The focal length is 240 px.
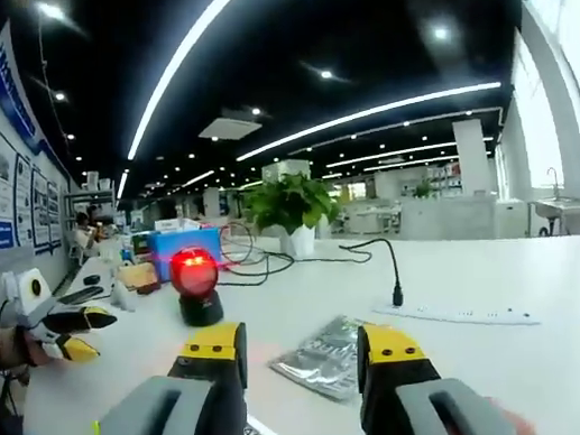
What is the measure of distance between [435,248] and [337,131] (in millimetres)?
4585

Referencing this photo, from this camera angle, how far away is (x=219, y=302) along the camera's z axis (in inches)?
15.95

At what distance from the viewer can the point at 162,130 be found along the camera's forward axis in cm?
404.9

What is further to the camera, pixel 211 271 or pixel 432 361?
pixel 211 271

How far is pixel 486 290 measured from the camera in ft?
1.029

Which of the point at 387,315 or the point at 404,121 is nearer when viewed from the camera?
the point at 387,315

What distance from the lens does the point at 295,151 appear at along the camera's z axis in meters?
5.398

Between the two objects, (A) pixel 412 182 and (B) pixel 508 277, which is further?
(A) pixel 412 182

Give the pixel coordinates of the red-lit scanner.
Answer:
(196, 285)

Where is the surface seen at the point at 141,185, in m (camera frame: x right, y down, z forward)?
(-4.360, -0.902, 5.964)

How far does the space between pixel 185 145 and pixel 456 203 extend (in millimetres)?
5360

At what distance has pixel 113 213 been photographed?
4.520 m

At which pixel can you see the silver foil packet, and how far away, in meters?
(325, 342), 0.288 meters

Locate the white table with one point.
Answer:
[524,302]

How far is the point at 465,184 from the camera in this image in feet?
12.995

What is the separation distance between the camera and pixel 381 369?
2.62 inches

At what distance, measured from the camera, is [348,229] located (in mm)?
4467

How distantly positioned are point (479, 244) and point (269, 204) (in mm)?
736

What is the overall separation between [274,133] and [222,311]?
4.833m

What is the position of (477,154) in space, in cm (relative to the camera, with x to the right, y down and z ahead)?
(391.9, -134.5, 375.4)
